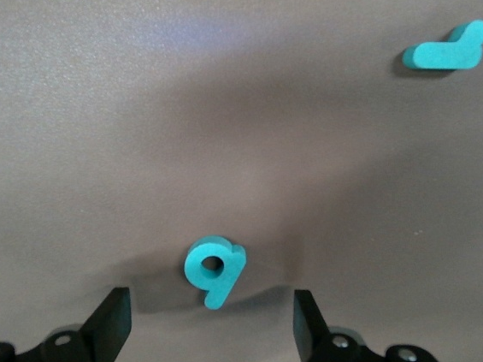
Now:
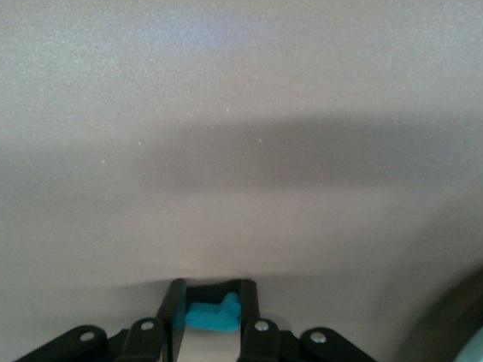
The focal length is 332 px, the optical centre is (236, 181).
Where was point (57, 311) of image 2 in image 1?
[239, 130]
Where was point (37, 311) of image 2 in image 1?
[215, 136]
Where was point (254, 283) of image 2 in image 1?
on the gripper
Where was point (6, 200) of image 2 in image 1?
out of view
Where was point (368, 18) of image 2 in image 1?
out of view
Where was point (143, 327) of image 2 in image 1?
on the gripper
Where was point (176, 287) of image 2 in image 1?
on the gripper
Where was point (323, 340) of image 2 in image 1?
on the gripper
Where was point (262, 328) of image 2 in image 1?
on the gripper
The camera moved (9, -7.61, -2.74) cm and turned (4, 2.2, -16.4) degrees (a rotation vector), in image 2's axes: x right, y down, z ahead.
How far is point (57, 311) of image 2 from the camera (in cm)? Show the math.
Same point in image 1: (239, 130)
Lens distortion: small
Corrected for the turn = (239, 130) rotated by (-4, -2.2, 16.4) degrees = (237, 154)
Shift in x = 237 − 57 = 180 px
Pixels from centre = 237 − 236 = 1 px
Depth = (focal length × move right − pixels from centre × move ahead) ÷ shift = (332 × 9 − 1 × (-2.74)) ÷ 180 = (2988 − (-2.74)) ÷ 180 = 2990.74 ÷ 180 = 16.6 cm
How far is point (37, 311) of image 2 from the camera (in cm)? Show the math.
Same point in image 1: (215, 136)
Lens distortion: small
Corrected for the turn = (215, 136) rotated by (-4, -2.2, 16.4) degrees = (213, 153)
Shift in x = 213 − 37 = 176 px
Pixels from centre = 213 − 236 = -23 px
Depth = (focal length × move right − pixels from centre × move ahead) ÷ shift = (332 × 9 − (-23) × (-2.74)) ÷ 176 = (2988 − 63.02) ÷ 176 = 2924.98 ÷ 176 = 16.6 cm
